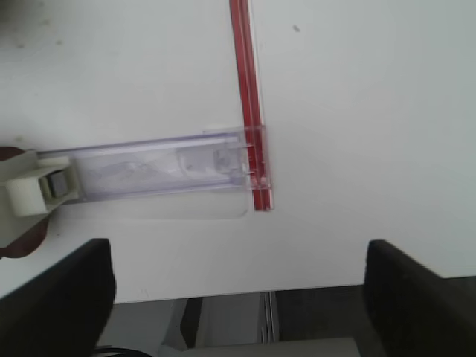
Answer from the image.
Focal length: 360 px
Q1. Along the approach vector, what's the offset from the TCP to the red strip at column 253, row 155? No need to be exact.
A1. approx. 11 cm

